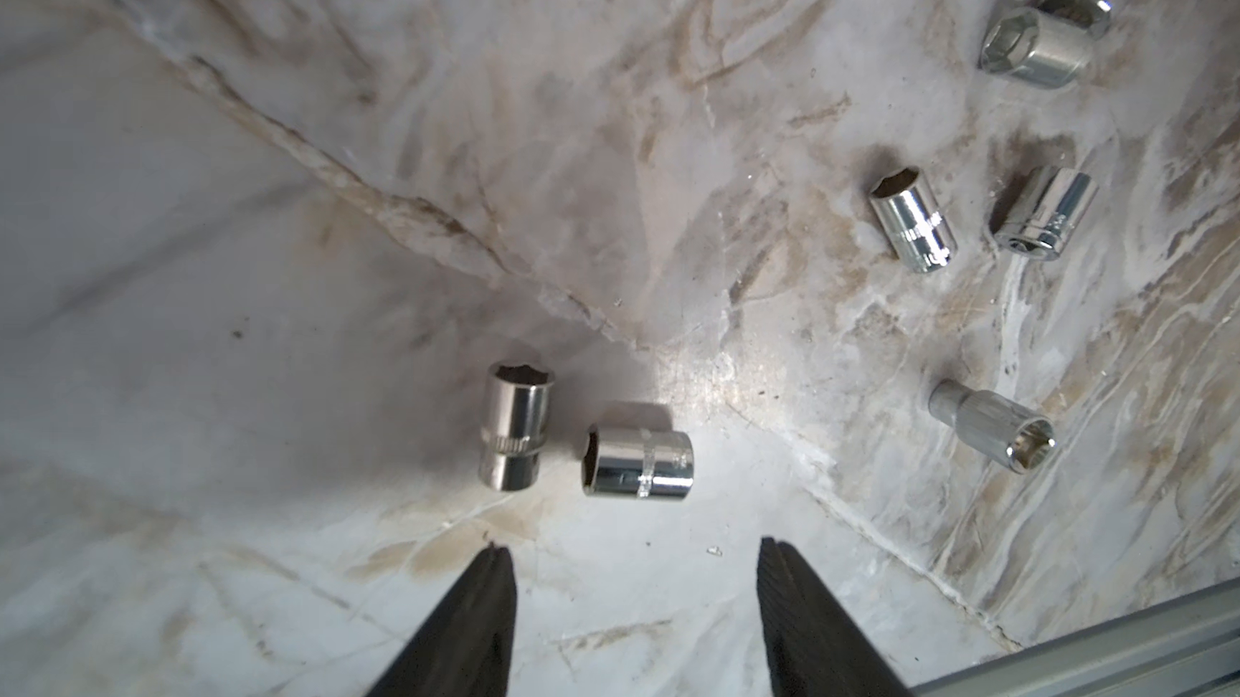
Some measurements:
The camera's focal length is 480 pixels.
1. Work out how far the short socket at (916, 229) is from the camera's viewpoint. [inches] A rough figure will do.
5 inches
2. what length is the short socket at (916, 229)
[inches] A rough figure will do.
1 inch
